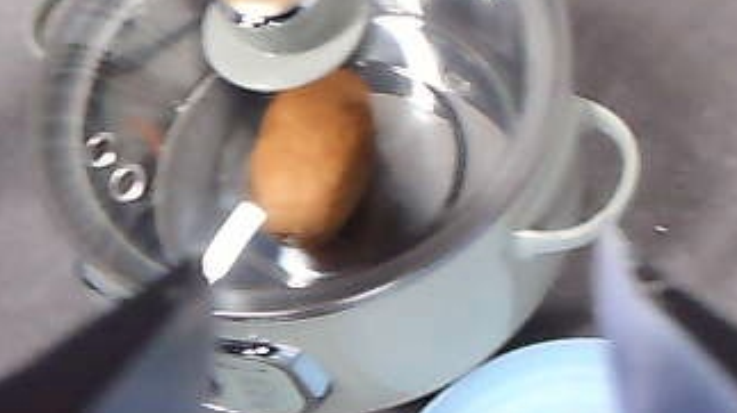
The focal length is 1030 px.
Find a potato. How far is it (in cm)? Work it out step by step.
Location: (313, 154)
Edge pixels: (252, 157), (373, 157)
Size in the image = 373 - 252 = 121 px
Real size ~ 5.6 cm
Distance = focal length * real size / size in the image = 1030 * 5.6 / 121 = 47.7 cm
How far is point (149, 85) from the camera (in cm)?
51.8
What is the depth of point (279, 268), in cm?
49.6
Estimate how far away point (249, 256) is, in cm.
49.9
